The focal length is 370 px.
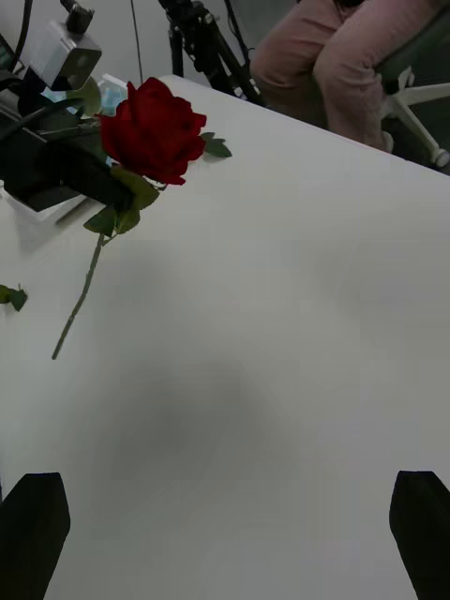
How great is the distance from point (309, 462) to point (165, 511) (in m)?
0.16

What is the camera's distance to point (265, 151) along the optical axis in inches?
26.72

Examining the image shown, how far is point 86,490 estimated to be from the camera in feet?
1.44

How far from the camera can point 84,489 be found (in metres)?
0.44

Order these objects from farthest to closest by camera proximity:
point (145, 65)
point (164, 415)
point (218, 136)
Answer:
1. point (145, 65)
2. point (218, 136)
3. point (164, 415)

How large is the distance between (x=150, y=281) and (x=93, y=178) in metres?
0.29

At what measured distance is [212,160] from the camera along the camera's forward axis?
0.73m

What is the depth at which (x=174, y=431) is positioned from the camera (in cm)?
43.6

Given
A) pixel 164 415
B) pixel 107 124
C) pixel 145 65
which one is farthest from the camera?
pixel 145 65

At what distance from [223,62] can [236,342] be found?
44.05 inches

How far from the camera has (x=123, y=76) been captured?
2.33m

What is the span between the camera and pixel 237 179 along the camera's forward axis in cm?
66.6

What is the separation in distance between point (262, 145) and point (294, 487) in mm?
581

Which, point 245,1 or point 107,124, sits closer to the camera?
point 107,124

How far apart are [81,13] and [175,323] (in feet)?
1.19

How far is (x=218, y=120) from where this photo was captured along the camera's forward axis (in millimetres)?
817

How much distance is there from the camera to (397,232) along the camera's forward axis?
46.4 cm

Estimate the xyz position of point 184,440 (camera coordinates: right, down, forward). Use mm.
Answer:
(-42, 161, 426)

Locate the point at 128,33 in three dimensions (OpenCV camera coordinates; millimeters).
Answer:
(-554, -1627, 2209)

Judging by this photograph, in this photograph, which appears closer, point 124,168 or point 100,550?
point 124,168

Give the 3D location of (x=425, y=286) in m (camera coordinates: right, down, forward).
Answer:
(0.229, -0.017, 0.409)

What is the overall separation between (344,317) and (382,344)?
53 millimetres

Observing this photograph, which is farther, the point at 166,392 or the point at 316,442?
the point at 166,392
